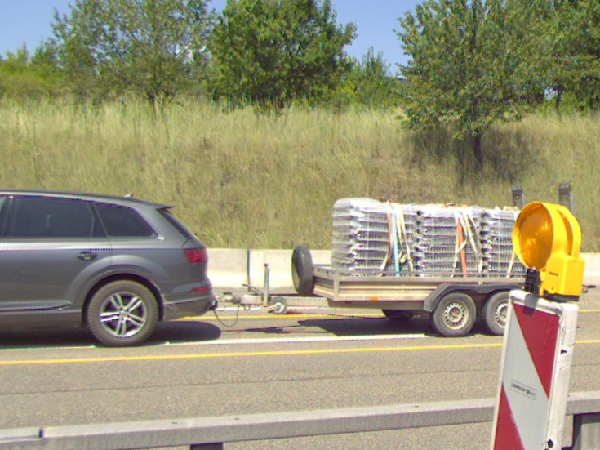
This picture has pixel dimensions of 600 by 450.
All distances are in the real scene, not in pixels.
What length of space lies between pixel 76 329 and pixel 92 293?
0.91m

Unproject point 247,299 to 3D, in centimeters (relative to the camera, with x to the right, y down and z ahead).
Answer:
(-59, 87, 997)

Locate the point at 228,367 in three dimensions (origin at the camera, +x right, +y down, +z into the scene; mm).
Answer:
(-662, 1320, 7962)

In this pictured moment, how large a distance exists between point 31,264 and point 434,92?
16.3 m

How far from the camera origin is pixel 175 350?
8.82m

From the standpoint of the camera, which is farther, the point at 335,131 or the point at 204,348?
the point at 335,131

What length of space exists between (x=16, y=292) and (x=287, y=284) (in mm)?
2990

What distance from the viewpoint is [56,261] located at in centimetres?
941

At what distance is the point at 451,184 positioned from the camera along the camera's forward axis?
2357 cm

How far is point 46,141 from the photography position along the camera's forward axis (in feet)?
71.4

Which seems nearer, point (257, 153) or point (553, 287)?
point (553, 287)

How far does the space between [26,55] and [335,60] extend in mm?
23085

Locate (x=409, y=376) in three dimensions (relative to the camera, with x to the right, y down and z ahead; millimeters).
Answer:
(1045, 1380, 7578)

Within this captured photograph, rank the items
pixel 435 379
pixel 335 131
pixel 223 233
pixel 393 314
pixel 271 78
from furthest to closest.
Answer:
pixel 271 78 > pixel 335 131 > pixel 393 314 > pixel 223 233 > pixel 435 379

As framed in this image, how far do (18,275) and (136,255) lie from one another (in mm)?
1212

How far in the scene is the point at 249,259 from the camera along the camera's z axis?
997 centimetres

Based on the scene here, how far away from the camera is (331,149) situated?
2372 cm

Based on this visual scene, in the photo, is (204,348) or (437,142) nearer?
(204,348)

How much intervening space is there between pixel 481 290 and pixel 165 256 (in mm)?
4178

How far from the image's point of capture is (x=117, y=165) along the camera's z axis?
21.2 m

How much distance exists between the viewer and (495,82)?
2387 centimetres

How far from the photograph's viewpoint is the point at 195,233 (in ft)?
32.8

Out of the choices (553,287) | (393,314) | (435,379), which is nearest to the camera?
(553,287)
